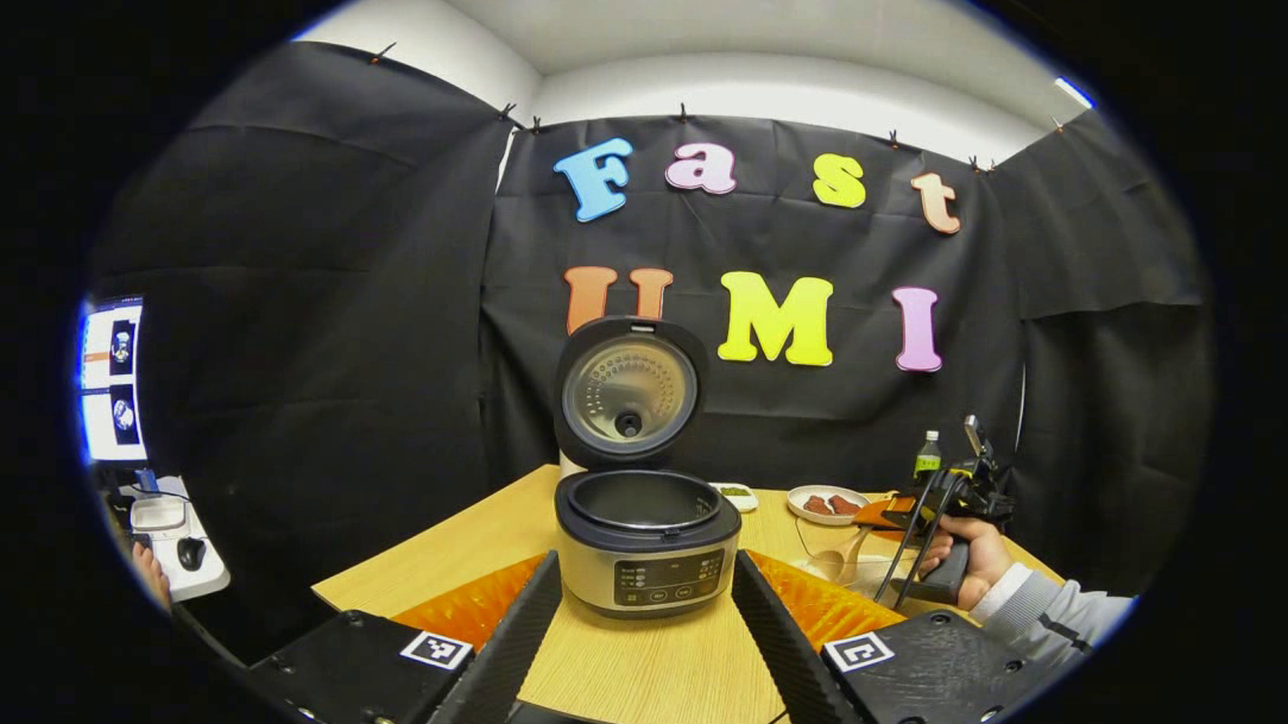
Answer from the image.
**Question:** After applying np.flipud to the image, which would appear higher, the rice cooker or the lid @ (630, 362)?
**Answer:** the rice cooker

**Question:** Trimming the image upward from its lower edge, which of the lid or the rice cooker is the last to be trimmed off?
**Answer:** the lid

